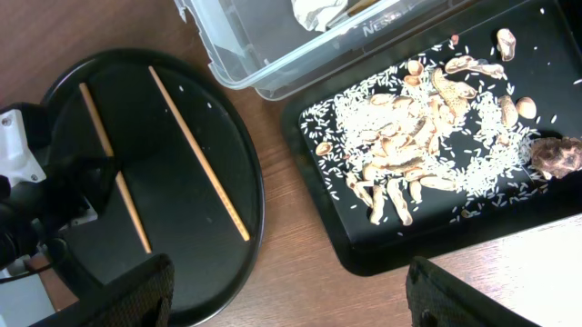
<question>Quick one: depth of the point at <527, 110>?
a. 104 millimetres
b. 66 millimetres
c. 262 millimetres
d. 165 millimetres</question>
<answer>c.</answer>
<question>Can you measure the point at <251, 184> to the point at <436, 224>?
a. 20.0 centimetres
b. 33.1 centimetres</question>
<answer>a.</answer>
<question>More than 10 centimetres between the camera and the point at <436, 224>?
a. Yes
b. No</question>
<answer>a.</answer>
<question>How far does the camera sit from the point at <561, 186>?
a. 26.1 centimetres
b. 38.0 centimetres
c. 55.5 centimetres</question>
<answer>a.</answer>
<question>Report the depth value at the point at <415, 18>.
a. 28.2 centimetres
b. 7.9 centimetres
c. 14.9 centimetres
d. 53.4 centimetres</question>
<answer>a.</answer>
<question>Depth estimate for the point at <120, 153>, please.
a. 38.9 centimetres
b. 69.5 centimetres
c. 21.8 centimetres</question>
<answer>a.</answer>
